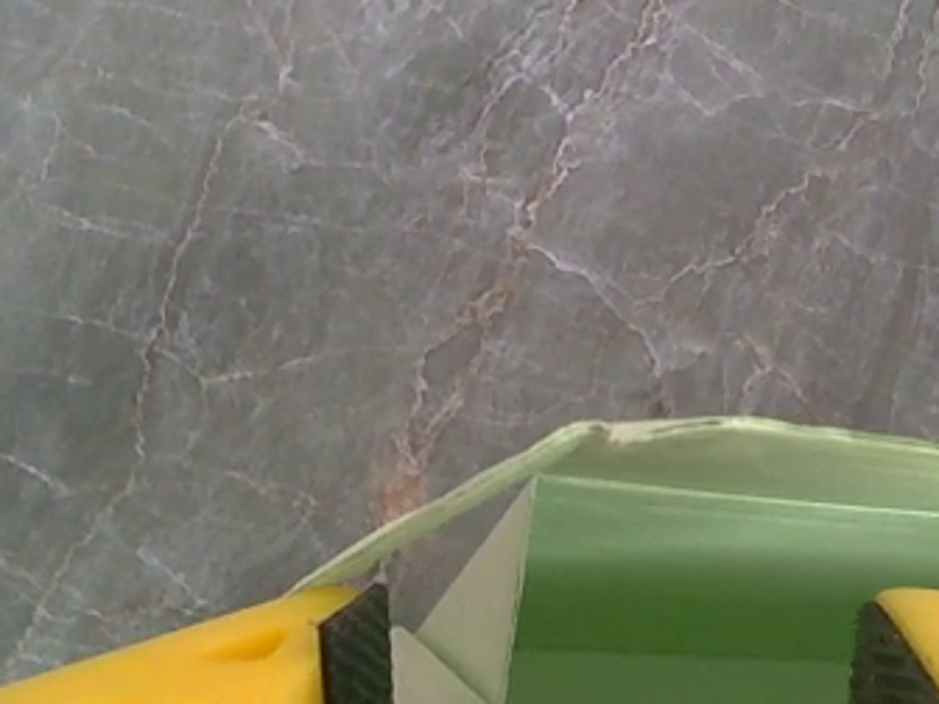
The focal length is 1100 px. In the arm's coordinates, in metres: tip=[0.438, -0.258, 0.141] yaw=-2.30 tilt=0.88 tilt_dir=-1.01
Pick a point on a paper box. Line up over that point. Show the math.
Paper box: pixel (619, 674)
Going straight down, the gripper lands at: (416, 656)
Offset right in the image ≈ 0.036 m
Offset up in the image ≈ -0.003 m
Image right, in the arm's axes = (cos(yaw), sin(yaw)) = (cos(-2.30), sin(-2.30)) = (-0.666, -0.746)
Image up, in the arm's axes = (-sin(yaw), cos(yaw)) = (0.746, -0.666)
Move = offset right × image right + offset up × image up = 0.036 × (-0.666, -0.746) + (-0.003) × (0.746, -0.666) = (-0.026, -0.025) m
New position = tip + move = (0.438, -0.258) + (-0.026, -0.025) = (0.412, -0.283) m
Length of the move = √((-0.026)² + (-0.025)²) = 0.036 m
Lined up to begin with (within 0.02 m)? 0.036 ≥ 0.02, so no
